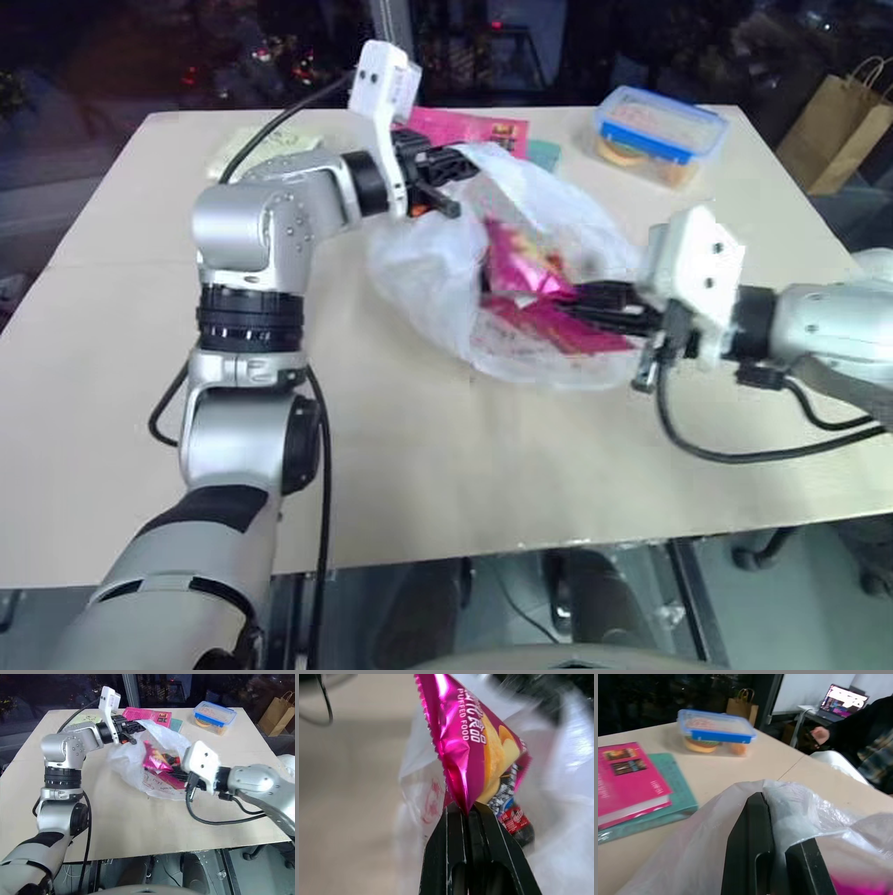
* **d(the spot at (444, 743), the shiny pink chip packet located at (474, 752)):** 1.4 cm
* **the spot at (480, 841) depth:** 6.4 cm
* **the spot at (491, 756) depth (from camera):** 9.2 cm
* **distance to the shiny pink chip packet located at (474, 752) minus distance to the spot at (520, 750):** -3.5 cm
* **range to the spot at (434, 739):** 8.4 cm
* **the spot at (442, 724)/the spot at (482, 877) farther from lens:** the spot at (442, 724)
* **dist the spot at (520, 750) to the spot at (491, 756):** 3.6 cm
